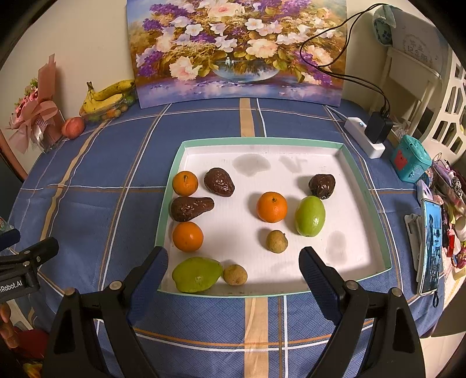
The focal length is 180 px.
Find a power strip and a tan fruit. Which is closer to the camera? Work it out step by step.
Power strip: at (363, 138), depth: about 29.9 cm
Tan fruit: at (235, 274), depth: about 17.4 cm
Compare the depths: 17.4 < 29.9
Answer: tan fruit
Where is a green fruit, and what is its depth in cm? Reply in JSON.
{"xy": [197, 275], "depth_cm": 16.4}
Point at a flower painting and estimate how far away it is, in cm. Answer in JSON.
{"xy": [239, 49], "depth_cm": 32.4}
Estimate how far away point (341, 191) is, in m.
0.248
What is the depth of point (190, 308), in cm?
17.1
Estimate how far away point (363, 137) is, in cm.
30.1
